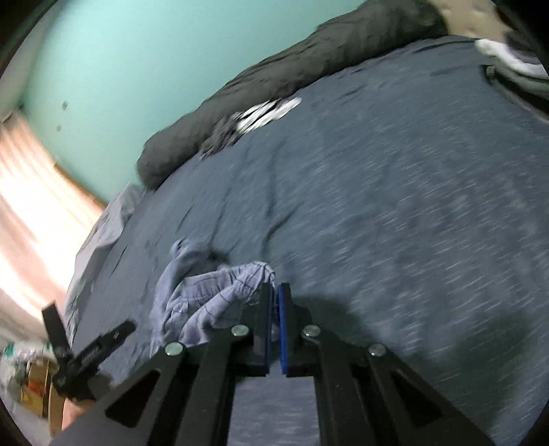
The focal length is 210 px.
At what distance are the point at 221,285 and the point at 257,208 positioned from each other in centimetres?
15.9

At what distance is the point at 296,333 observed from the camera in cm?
7.9

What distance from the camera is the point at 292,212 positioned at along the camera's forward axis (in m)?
0.269

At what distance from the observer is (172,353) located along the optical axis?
0.062 metres

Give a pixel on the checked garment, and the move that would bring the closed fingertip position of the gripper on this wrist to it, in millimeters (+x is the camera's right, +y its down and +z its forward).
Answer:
[213, 298], offset (-57, 19, 53)

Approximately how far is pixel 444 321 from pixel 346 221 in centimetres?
14.1

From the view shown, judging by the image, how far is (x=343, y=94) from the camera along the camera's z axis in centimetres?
42.8

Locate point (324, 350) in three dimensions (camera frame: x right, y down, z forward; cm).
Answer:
(1.7, 3.9, 6.5)

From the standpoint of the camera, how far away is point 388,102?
299 millimetres

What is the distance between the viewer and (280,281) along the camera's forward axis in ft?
0.711

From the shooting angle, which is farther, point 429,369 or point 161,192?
point 161,192

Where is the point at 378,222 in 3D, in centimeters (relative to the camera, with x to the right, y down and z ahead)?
(10.2, -1.5, 19.0)

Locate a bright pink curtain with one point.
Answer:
[31,223]

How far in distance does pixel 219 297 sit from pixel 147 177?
41.56 inches

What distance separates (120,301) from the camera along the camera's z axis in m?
0.456

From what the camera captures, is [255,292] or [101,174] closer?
[255,292]

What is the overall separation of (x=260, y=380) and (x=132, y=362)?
1.003ft

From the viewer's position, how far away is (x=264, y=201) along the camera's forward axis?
0.323m

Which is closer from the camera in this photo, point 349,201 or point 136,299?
point 349,201
